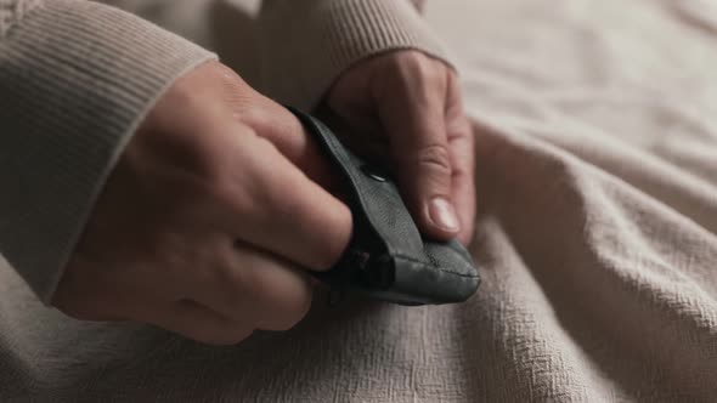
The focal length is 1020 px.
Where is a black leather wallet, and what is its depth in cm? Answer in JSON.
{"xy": [389, 238], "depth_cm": 36.6}
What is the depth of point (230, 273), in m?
0.357
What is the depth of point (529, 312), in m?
0.413
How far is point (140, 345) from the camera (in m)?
0.409
